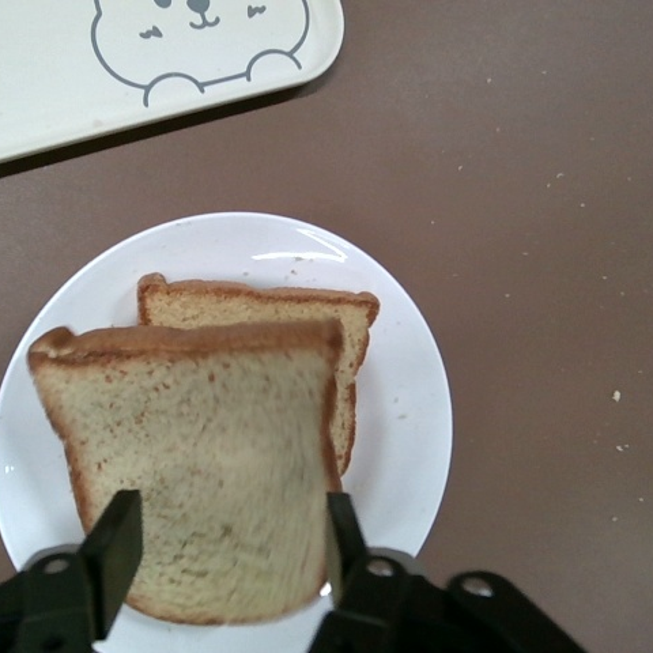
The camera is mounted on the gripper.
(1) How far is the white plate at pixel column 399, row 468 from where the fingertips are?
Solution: 5.8 inches
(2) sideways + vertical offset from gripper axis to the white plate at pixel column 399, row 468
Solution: right by 3.2 inches / down by 1.2 inches
